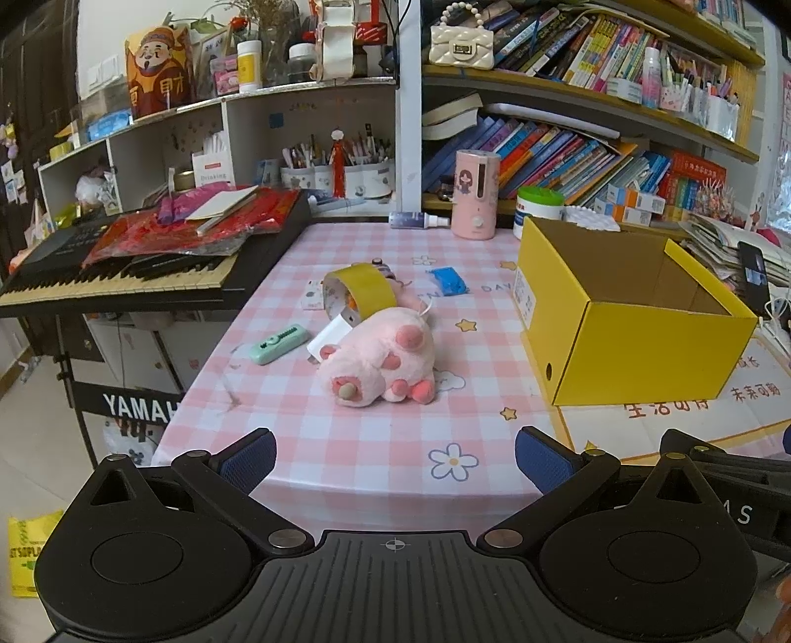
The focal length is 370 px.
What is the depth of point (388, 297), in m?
0.36
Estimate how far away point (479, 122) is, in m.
0.67
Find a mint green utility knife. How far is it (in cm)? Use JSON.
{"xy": [277, 344], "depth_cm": 38.3}
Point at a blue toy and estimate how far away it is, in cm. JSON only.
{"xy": [448, 281], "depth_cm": 48.3}
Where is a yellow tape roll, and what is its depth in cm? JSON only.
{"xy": [364, 292], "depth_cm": 35.7}
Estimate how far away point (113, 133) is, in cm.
63.7
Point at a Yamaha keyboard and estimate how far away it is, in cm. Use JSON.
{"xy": [124, 277], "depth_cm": 54.0}
